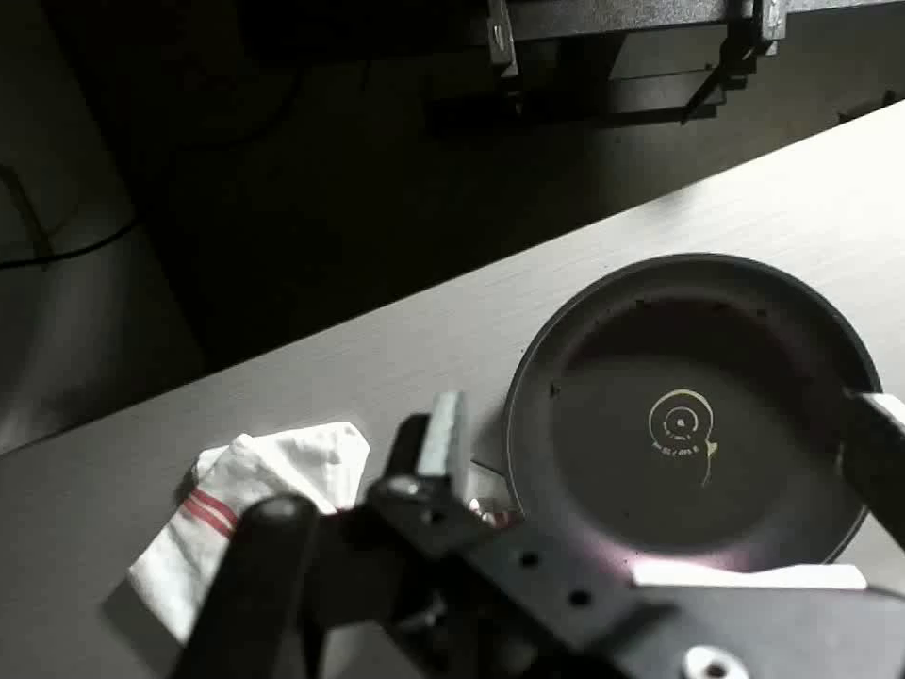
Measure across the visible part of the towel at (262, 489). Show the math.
Actual span ≈ 26.3 cm
Endpoints: (137, 593), (345, 422)
Span in the image = √((345 - 137)² + (593 - 422)²) = 269 px
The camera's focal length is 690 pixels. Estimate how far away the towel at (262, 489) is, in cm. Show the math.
Distance from the camera = focal length · actual span / span in the image = 690 · 26.3 / 269 = 67.5 cm
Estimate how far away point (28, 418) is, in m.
1.016
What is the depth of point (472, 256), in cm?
153.2
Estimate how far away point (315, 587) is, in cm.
9.9
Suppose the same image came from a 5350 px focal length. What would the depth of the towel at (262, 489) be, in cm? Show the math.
Distance from the camera = focal length · actual span / span in the image = 5350 · 26.3 / 269 = 523.1 cm
